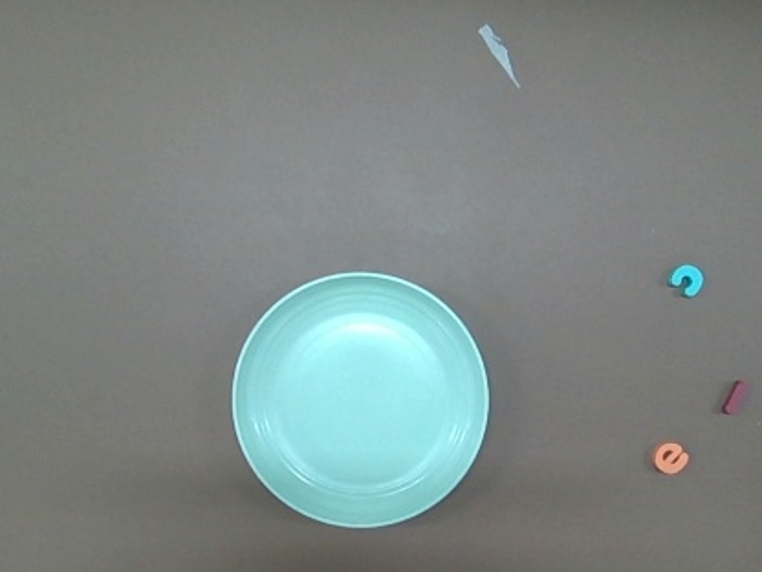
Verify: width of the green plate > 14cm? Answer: Yes.
